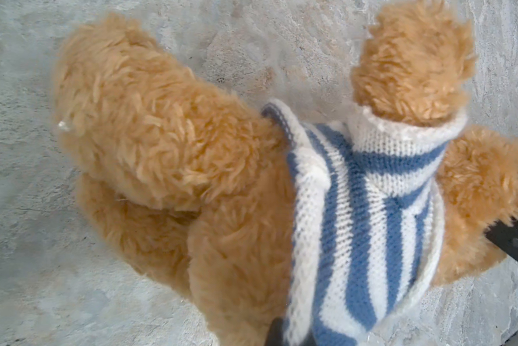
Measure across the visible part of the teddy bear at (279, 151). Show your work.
Real span ≈ 17.9 cm
Edge pixels: (128, 263), (459, 19)
Span in the image = sqrt((459 - 128)^2 + (263 - 19)^2) = 411 px
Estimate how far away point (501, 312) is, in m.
0.334
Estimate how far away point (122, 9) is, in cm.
22.9
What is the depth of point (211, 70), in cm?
24.9
